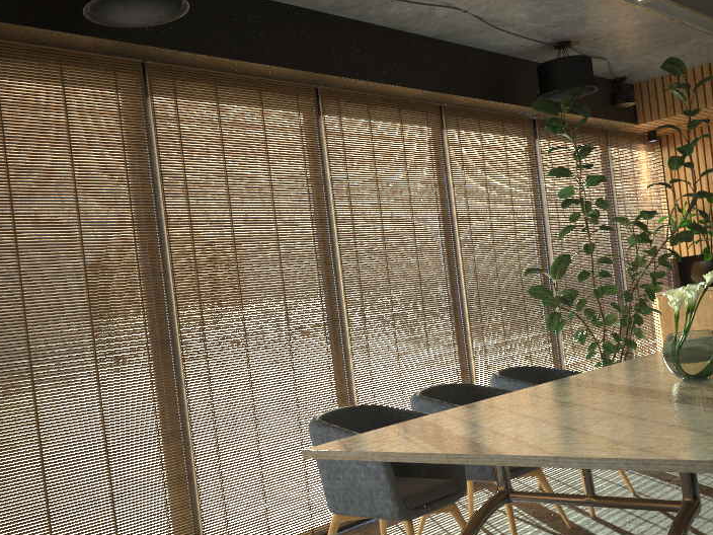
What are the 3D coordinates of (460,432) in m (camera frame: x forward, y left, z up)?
(3.74, -0.43, -0.69)

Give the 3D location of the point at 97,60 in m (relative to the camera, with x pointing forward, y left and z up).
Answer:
(5.02, 1.44, 1.15)

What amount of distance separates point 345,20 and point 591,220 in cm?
322

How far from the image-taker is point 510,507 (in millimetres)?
5124

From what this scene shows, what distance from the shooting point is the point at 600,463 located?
9.40 feet

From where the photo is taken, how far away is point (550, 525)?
18.4ft

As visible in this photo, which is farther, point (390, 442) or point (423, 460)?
point (390, 442)

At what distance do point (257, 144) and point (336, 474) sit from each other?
2.28 metres

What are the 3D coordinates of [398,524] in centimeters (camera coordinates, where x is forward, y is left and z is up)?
(605, -29, -175)

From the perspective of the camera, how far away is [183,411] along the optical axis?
5.18 metres

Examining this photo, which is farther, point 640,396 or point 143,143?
point 143,143

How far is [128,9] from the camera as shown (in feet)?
14.2

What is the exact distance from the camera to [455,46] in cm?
726

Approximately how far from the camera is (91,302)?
4.79 meters

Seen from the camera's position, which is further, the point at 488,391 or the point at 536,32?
the point at 536,32

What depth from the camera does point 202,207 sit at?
17.8 ft

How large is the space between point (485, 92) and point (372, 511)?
4.13 meters

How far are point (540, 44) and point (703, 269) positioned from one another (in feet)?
12.2

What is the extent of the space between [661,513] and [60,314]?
3808 millimetres

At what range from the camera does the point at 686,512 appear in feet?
10.9

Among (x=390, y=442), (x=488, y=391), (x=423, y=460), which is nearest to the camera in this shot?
(x=423, y=460)

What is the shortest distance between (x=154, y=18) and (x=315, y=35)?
1.74m

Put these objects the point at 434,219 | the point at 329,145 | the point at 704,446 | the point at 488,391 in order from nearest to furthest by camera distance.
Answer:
the point at 704,446 → the point at 488,391 → the point at 329,145 → the point at 434,219
